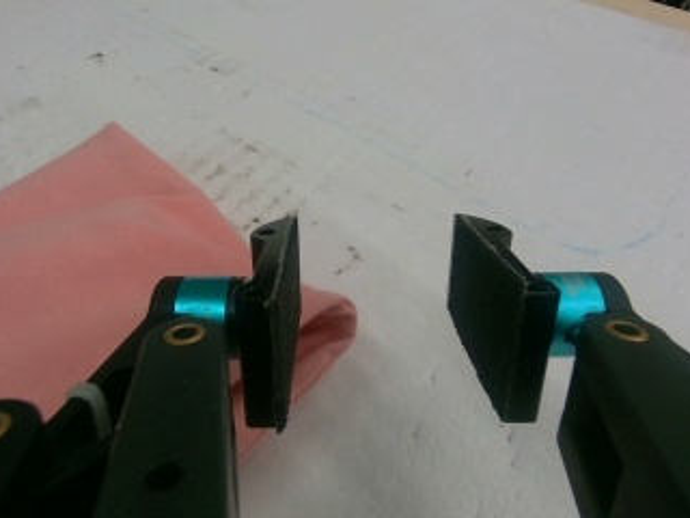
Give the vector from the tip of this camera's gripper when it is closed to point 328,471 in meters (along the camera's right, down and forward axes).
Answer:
(-0.010, 0.056, 0.024)

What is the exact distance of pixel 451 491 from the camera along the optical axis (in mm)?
134

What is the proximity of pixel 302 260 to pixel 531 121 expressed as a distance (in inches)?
5.49

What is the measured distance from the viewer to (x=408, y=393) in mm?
151

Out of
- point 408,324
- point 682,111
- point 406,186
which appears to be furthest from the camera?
point 682,111

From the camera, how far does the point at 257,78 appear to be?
0.849 feet

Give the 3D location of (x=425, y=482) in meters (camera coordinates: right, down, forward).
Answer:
(0.023, 0.064, 0.135)

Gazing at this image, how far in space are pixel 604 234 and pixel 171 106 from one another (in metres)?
0.215

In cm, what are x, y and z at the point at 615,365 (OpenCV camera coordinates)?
(3.7, 1.5, 6.6)

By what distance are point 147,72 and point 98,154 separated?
79 mm

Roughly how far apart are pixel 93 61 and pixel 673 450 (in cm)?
31.7

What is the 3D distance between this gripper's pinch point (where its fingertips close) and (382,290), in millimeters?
63

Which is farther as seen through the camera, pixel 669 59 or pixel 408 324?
pixel 669 59

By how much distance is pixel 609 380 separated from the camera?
0.064m

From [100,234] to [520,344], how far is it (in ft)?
0.523

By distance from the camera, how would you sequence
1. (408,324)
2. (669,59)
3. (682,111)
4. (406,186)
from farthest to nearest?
(669,59)
(682,111)
(406,186)
(408,324)

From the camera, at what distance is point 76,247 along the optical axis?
173mm

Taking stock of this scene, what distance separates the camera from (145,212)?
0.611ft

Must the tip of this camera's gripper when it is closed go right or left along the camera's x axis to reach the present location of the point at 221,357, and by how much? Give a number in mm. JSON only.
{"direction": "left", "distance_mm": 23}

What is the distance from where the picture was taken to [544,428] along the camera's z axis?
0.475ft

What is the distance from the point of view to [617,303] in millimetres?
82

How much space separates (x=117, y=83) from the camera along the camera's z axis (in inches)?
10.12

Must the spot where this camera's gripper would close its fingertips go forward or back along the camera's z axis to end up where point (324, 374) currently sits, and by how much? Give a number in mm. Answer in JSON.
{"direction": "forward", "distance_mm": 42}

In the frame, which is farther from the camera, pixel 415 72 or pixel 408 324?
pixel 415 72

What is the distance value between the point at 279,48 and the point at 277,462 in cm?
23.4

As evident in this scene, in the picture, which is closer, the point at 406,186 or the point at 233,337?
the point at 233,337

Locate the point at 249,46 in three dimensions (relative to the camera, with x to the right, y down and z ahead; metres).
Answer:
(-0.058, -0.128, 0.280)
